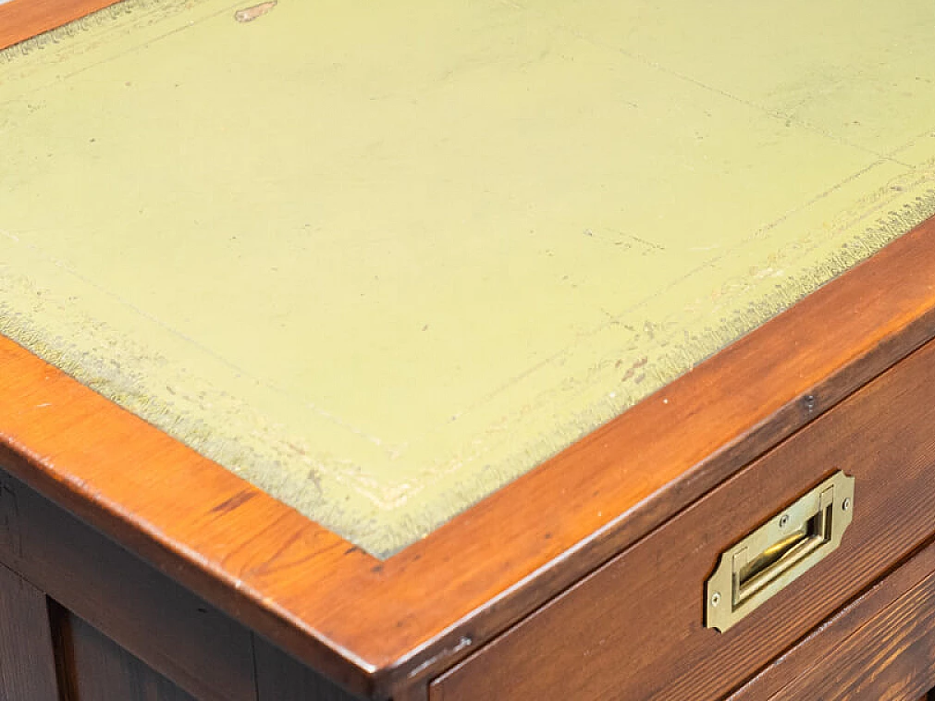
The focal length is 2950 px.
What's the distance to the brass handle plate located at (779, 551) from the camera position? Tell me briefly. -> The brass handle plate located at (779, 551) sits 1.238 metres from the camera.
